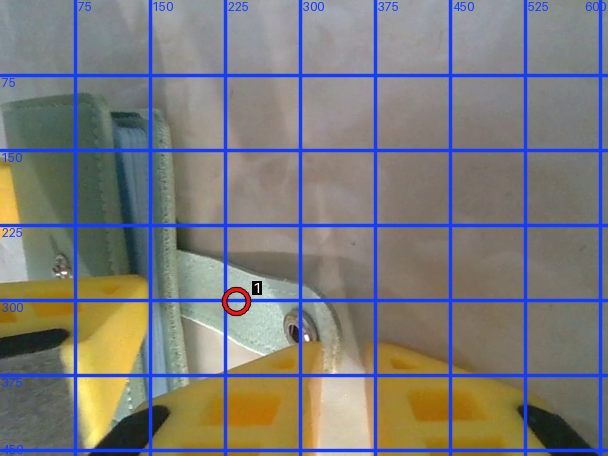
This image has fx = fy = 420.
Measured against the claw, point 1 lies left.
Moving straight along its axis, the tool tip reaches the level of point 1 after 2.5 cm.
